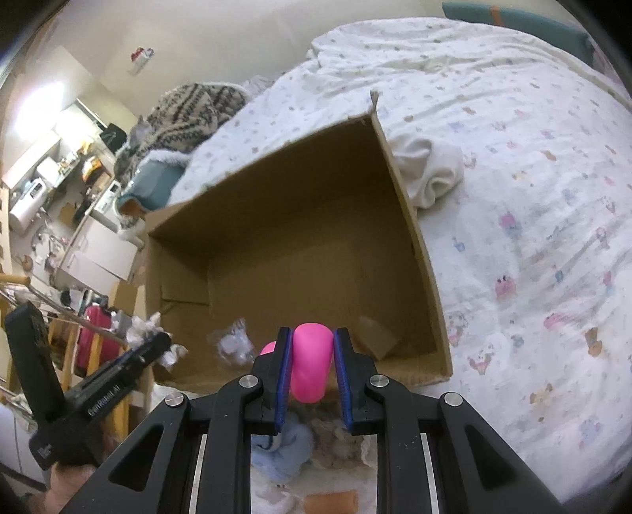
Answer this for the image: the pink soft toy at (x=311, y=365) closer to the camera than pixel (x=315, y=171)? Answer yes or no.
Yes.
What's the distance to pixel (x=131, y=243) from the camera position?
~2.254 metres.
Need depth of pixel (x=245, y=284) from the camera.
~0.296 metres.
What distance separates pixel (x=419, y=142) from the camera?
~0.228 metres.
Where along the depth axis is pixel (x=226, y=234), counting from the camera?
~0.298 metres.
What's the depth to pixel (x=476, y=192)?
~0.225 metres.
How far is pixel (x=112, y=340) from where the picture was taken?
~1.152 metres.
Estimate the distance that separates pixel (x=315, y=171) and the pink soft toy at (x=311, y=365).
~0.164 metres.
